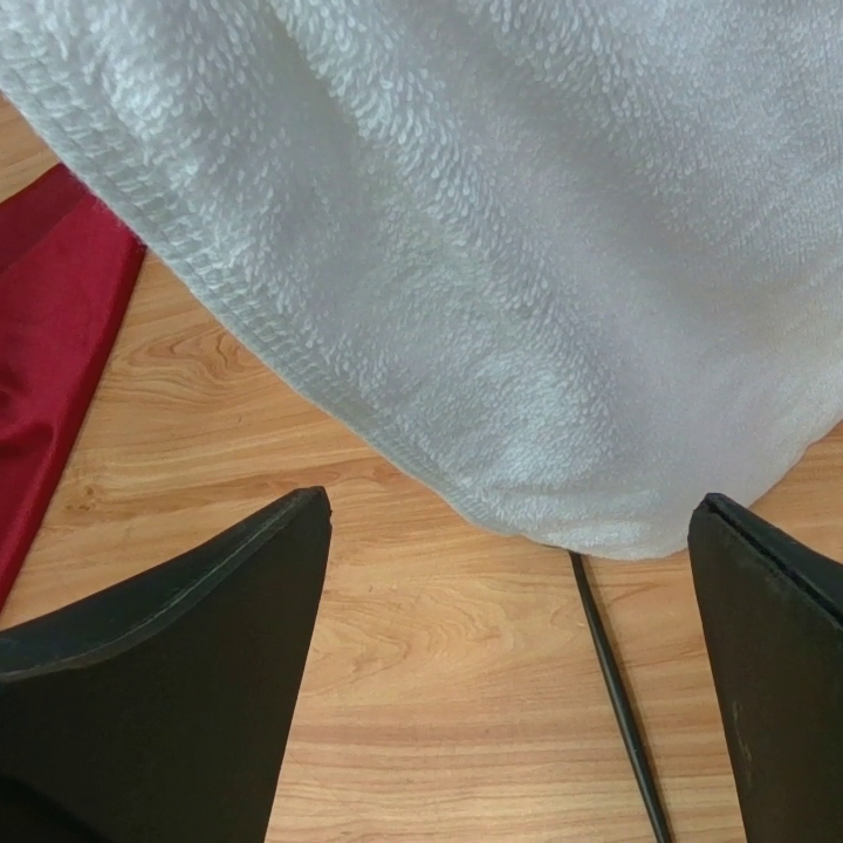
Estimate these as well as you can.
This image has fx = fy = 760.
How far away from the fingertips is the cloth @ (582, 230)? Measure in mm. Just the number.
Answer:
57
